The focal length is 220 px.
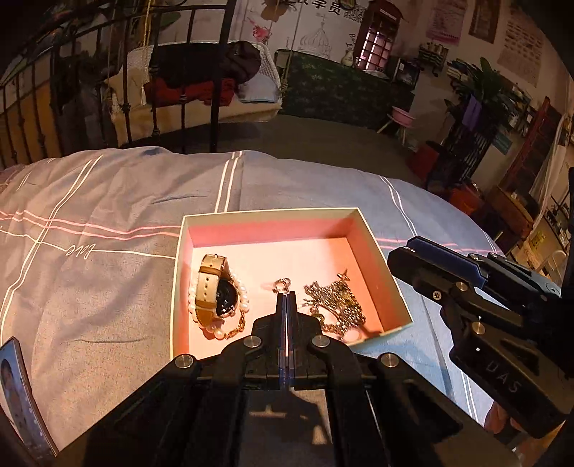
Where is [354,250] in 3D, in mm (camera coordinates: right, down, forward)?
(85, 10, 266)

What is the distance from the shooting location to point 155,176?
0.312 metres

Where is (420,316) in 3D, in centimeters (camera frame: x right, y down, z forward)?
(16.8, 9.3, 23.0)

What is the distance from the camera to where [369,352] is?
0.632ft

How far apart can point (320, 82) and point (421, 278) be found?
248.3 cm

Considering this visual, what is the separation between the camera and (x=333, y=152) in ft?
5.546

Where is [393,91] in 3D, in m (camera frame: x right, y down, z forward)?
(1.389, -1.954, 2.124)

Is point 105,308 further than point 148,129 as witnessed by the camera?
No

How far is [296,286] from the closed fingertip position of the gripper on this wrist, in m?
0.102

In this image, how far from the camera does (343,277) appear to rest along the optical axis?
247mm

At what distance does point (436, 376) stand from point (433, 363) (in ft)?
0.057

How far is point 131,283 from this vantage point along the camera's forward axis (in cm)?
19.2

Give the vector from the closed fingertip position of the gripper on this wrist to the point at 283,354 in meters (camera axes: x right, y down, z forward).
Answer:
(-0.001, 0.008, -0.054)

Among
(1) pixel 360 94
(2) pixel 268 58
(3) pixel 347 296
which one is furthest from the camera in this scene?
(1) pixel 360 94

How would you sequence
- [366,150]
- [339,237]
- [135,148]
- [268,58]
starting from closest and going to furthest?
[339,237] → [135,148] → [268,58] → [366,150]

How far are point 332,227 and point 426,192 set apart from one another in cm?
34.2

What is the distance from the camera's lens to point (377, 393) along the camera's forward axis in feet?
0.188

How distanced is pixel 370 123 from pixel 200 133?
2123 mm

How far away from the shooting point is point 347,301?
226mm

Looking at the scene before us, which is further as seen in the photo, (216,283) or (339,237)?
(339,237)

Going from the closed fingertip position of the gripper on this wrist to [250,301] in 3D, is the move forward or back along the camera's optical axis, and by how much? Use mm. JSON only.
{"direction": "forward", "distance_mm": 83}

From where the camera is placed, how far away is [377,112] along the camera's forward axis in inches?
90.96

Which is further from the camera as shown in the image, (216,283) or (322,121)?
(322,121)

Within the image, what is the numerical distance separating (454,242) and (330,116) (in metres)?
2.374

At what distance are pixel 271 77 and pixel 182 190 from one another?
1.462m

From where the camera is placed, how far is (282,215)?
23.9 cm

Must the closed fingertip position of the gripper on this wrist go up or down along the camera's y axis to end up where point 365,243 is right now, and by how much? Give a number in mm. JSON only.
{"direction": "up", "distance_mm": 34}
